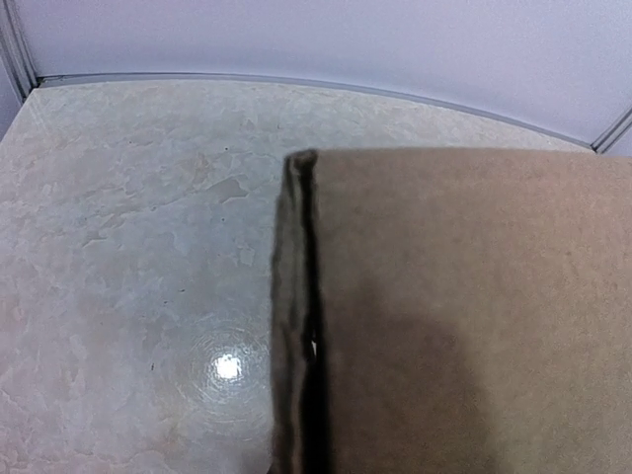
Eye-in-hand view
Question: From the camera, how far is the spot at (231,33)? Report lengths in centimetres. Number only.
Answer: 41.8

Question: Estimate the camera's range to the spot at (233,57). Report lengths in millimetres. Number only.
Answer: 454

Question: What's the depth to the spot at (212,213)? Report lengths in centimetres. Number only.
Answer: 33.6

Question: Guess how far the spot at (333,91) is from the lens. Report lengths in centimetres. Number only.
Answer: 47.0

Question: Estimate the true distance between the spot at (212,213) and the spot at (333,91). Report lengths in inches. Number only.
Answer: 10.3

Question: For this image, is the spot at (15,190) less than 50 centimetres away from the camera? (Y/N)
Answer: Y.

